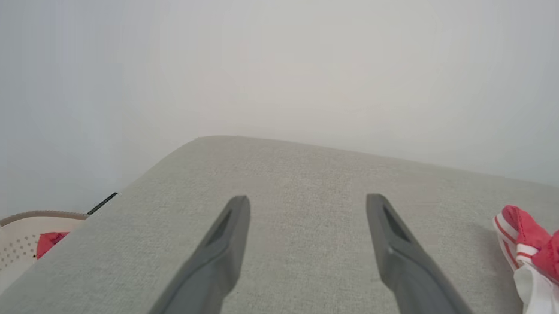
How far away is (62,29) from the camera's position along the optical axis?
684 millimetres

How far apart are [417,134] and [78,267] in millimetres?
654

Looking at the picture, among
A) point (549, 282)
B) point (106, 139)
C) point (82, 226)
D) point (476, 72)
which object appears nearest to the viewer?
point (549, 282)

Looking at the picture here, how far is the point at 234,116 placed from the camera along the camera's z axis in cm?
74.4

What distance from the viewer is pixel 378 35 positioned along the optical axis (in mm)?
586

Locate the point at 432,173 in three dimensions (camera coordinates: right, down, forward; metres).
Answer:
(0.247, 0.026, 0.451)

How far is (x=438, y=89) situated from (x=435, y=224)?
38.7 cm

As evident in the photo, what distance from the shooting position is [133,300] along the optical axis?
0.838 ft

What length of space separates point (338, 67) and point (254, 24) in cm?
20.2

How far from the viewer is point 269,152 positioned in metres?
0.486

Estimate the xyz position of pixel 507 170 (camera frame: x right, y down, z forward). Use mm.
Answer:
(556, 33, 653)

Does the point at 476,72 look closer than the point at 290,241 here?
No

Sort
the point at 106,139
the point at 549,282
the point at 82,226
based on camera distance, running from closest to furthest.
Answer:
the point at 549,282 → the point at 82,226 → the point at 106,139

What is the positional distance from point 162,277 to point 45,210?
0.608 metres

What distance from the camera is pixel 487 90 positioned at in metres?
0.585

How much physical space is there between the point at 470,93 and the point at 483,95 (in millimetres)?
30

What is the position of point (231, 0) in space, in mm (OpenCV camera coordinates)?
(-101, -330, 622)

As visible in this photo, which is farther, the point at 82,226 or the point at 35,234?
the point at 35,234

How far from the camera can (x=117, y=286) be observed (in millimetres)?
267

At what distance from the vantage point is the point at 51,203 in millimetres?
749

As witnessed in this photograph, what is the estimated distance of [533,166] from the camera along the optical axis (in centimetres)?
63.6

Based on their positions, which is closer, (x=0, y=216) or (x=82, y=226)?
(x=82, y=226)

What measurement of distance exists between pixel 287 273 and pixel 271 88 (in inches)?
19.53
